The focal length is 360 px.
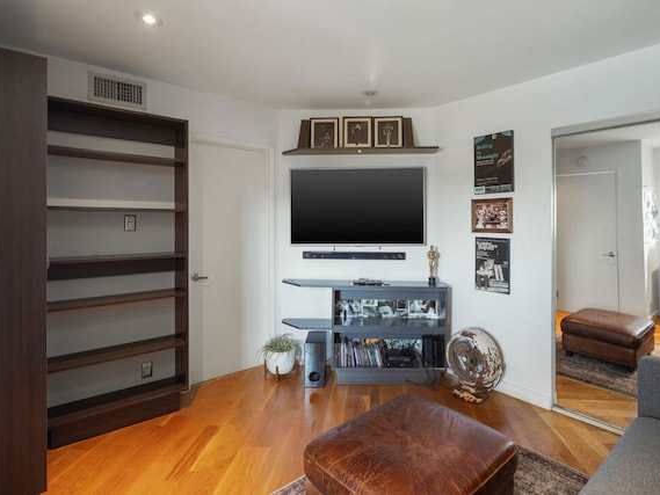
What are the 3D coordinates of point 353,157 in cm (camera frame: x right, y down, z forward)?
(22, -85, 343)

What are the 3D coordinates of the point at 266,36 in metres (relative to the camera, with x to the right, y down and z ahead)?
(-0.37, -1.24, 2.17)

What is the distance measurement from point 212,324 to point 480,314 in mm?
2349

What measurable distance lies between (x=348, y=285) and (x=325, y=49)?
1818mm

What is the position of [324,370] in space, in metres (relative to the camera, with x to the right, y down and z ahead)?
(-0.05, 1.06, 3.13)

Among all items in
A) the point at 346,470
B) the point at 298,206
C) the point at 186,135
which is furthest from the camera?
the point at 298,206

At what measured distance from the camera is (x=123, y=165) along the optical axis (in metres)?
2.77

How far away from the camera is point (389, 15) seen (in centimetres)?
192

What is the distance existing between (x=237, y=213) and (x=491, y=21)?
2441 mm

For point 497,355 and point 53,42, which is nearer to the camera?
point 53,42

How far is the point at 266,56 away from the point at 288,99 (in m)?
0.79

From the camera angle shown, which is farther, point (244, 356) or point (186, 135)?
point (244, 356)

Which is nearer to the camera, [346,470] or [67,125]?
[346,470]

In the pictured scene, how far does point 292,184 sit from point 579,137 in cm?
232

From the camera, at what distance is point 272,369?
130 inches

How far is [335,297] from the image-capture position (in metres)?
3.27

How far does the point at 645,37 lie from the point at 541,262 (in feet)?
4.92

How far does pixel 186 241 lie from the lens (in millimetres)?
2725

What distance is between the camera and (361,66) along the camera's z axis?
2541 millimetres

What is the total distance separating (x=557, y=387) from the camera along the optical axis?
2.67 meters

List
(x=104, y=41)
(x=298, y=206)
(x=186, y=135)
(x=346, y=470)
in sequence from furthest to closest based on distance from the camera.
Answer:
1. (x=298, y=206)
2. (x=186, y=135)
3. (x=104, y=41)
4. (x=346, y=470)

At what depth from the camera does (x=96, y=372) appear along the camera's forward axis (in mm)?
2706

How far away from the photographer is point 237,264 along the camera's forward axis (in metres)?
3.42
